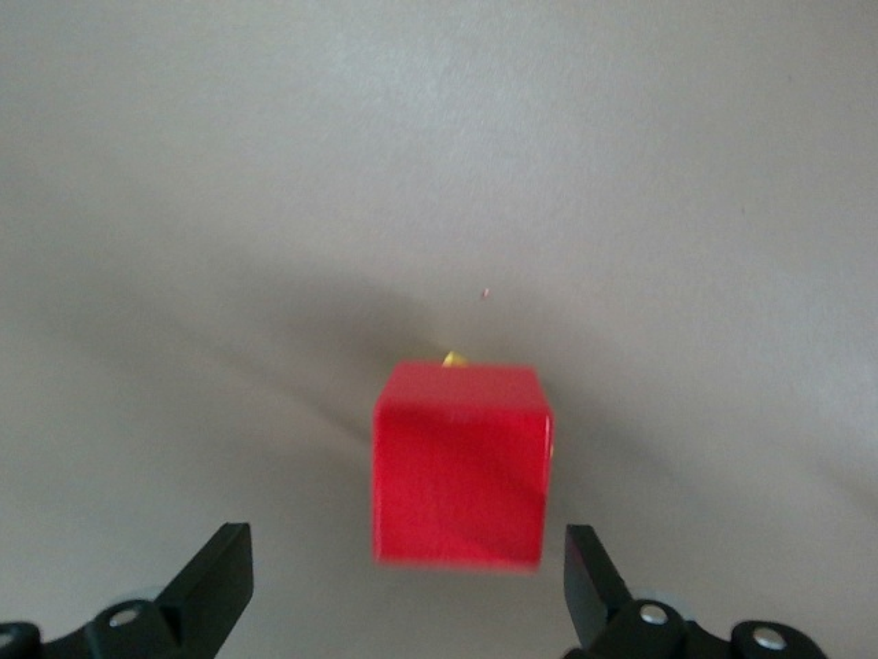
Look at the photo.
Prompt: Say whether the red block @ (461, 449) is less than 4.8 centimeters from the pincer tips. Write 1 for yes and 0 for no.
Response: 1

